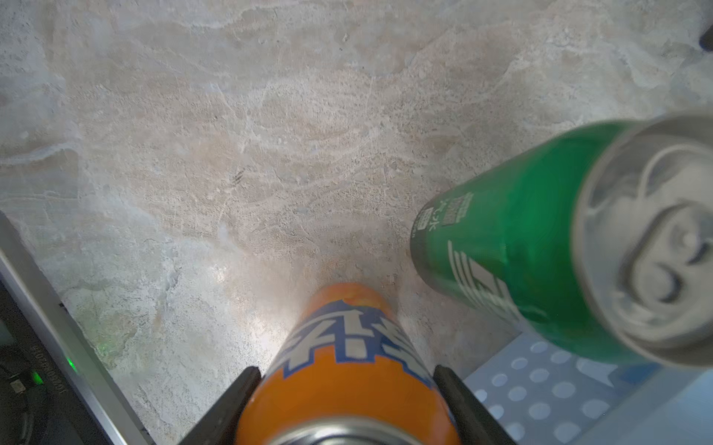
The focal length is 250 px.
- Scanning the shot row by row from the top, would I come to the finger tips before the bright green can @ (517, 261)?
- no
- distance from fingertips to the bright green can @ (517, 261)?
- ~6.9 centimeters
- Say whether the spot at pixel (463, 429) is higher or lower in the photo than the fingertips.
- lower
